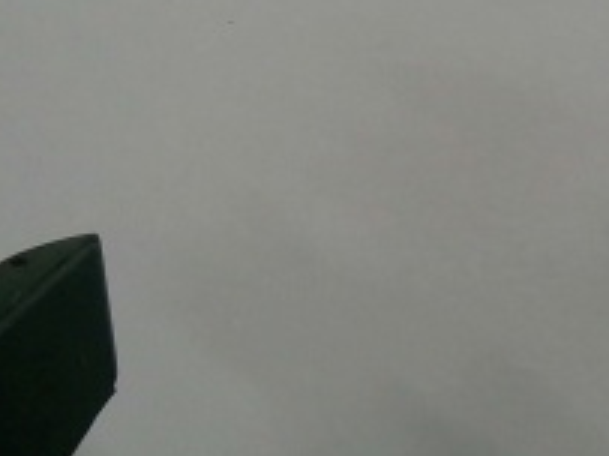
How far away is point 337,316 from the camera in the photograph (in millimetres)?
180

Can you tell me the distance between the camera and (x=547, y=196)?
18.8 centimetres

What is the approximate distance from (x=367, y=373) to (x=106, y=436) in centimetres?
6.9

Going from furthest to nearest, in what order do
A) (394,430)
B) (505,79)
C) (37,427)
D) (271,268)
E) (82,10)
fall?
(82,10) → (505,79) → (271,268) → (394,430) → (37,427)

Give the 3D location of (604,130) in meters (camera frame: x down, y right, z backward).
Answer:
(-0.031, 0.094, -0.196)

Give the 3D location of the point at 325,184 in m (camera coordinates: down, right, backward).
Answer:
(-0.013, 0.007, -0.201)

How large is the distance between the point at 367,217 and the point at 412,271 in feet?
0.07

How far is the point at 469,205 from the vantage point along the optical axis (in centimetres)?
19.0

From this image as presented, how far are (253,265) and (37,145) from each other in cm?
8.9

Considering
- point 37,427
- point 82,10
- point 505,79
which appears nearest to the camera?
point 37,427

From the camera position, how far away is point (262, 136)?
213mm

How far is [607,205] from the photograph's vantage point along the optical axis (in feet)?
0.60

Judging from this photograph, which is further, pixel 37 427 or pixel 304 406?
pixel 304 406

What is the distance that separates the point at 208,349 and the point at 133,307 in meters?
0.03

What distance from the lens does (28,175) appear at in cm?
21.8

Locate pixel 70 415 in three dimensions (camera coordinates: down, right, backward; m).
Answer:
(0.024, -0.029, -0.085)

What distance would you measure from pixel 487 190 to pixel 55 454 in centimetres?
14.5

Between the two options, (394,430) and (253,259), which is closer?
(394,430)

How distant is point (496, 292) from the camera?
6.93 inches

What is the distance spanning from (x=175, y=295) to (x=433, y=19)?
0.13 metres

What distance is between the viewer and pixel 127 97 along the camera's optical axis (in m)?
0.23

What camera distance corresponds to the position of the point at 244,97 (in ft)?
0.73

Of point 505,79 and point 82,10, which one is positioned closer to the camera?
point 505,79
